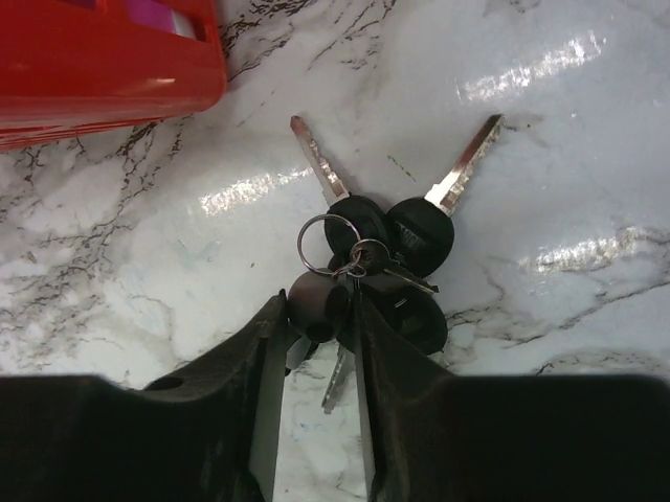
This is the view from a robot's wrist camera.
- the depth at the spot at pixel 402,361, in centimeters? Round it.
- About 9 centimeters.
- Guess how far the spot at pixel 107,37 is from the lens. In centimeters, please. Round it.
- About 9 centimeters.
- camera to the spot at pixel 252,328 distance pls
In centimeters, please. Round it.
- About 11 centimeters.
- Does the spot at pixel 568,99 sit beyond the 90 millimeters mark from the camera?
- Yes.
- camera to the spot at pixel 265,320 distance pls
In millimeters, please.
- About 117 millimeters.
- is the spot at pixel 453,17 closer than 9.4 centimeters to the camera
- No.
